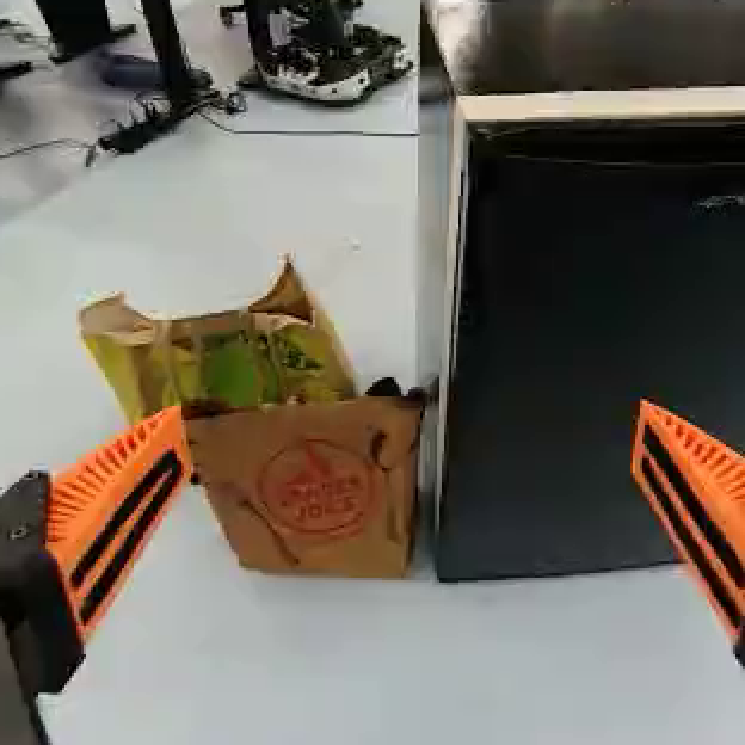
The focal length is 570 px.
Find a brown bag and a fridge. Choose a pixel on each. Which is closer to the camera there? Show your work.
Brown bag: pixel (254, 524), depth ≈ 89.6 cm
Fridge: pixel (691, 342), depth ≈ 59.5 cm
Comparison: 59.5 < 89.6
Closer: fridge
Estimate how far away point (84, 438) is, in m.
1.172
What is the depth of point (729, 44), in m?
0.595
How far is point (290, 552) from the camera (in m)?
0.927
